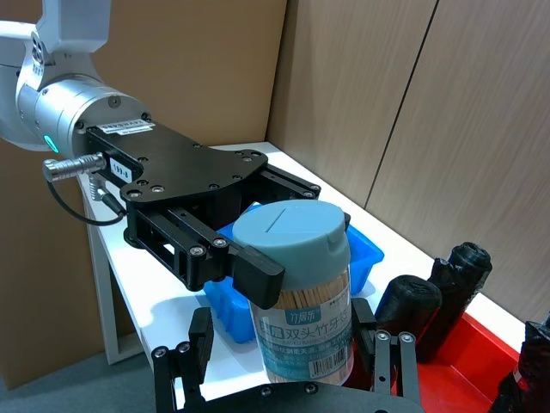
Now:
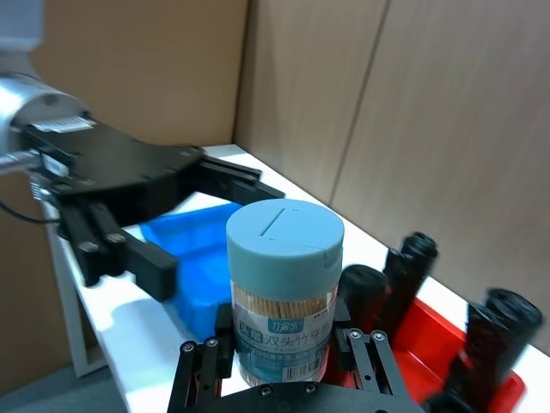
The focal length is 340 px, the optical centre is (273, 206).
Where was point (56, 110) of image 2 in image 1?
[118, 112]
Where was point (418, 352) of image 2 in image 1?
[461, 367]
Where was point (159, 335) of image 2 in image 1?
hidden
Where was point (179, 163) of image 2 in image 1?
[245, 171]
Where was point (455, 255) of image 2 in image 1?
[500, 266]
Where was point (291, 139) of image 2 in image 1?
[327, 140]
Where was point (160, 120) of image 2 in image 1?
[196, 117]
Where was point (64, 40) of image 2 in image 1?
[109, 38]
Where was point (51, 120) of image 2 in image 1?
[113, 121]
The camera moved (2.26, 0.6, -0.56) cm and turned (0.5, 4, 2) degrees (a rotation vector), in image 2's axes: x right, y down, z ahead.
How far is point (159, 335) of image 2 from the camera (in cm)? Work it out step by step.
In image 1: hidden, so can't triangulate
Depth ≈ 39.1 cm
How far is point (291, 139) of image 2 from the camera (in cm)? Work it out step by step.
In image 1: (327, 140)
Lens distortion: small
Corrected for the turn = (327, 140) rotated by (-0.5, -4, -2) degrees = (301, 142)
Parallax in x = 301 − 291 = 10 px
Pixels from centre = 301 − 273 = 28 px
Depth = (focal length × move right − pixels from centre × move ahead) / parallax = (340 × 2.26 − 28 × (-0.56)) / 10 = (768.4 − (-15.68)) / 10 = 784.08 / 10 = 78.4 cm
